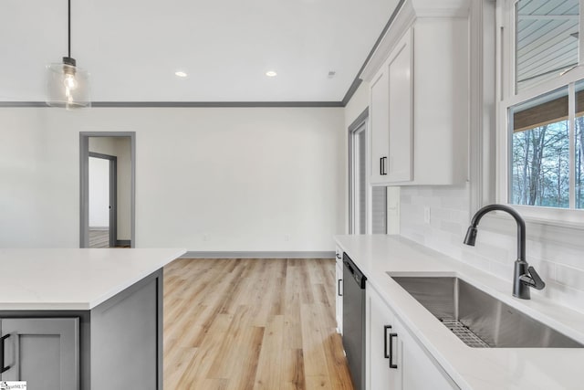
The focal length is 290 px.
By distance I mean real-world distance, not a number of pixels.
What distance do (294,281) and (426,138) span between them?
9.38ft

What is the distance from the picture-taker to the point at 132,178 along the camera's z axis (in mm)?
5129

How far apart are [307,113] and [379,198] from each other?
2.51m

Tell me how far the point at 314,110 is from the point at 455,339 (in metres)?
4.75

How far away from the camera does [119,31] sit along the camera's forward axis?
2.87 m

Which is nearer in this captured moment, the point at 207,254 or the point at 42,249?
the point at 42,249

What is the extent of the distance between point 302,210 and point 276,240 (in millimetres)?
718

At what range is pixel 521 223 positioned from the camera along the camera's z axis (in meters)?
1.07

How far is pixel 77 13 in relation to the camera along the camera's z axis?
2.58 meters

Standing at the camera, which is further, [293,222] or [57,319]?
[293,222]

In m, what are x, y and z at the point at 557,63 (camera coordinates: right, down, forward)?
(1.08, -0.53, 1.18)

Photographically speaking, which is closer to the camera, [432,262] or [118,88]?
[432,262]

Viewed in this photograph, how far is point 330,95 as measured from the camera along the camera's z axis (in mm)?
4758

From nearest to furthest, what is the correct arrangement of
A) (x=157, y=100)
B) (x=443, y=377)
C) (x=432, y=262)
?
(x=443, y=377), (x=432, y=262), (x=157, y=100)

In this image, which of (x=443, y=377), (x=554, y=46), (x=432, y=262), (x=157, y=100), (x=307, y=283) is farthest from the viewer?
(x=157, y=100)

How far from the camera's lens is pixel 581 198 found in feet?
3.46

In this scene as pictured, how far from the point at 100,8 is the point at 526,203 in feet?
11.2

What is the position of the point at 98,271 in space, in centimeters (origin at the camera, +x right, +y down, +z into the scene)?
(-87, 34, 130)

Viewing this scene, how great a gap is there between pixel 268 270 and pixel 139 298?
3183mm

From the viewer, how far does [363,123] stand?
13.6 feet

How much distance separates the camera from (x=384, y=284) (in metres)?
1.24

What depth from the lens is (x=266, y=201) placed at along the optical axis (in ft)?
16.9

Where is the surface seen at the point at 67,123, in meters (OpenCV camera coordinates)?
(-4.03, -1.27, 5.20)
